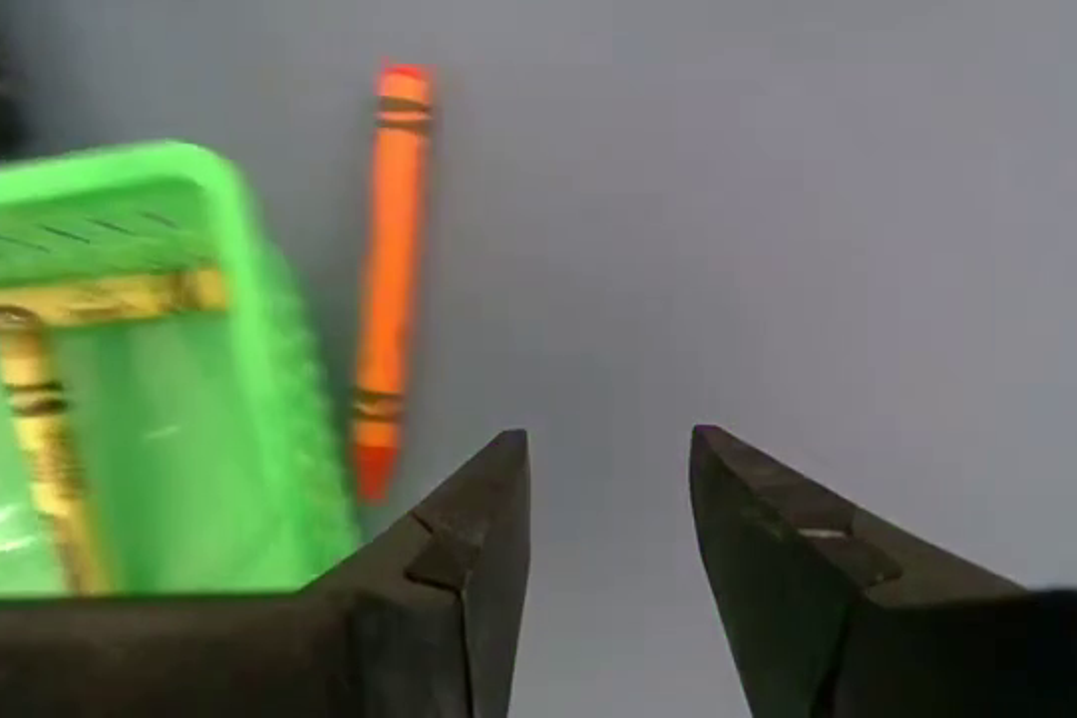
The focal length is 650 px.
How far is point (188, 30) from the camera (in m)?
0.138
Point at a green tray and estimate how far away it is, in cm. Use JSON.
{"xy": [112, 379], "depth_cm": 14.1}
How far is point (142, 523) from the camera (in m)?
0.144
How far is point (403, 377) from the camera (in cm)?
14.6
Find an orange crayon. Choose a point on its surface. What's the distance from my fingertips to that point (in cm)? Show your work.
Where the fingertips would meet: pixel (608, 468), depth ≈ 10.9 cm
Orange crayon: pixel (385, 282), depth ≈ 14.0 cm
Forward = object depth − fingertip depth = 14.0 − 10.9 = 3.1 cm
Right of the fingertips ≈ -4.5 cm
Down from the fingertips ≈ -3.5 cm
Total distance = √(forward² + right² + down²) = √(3.1² + (-4.5)² + (-3.5)²) = 6.5 cm
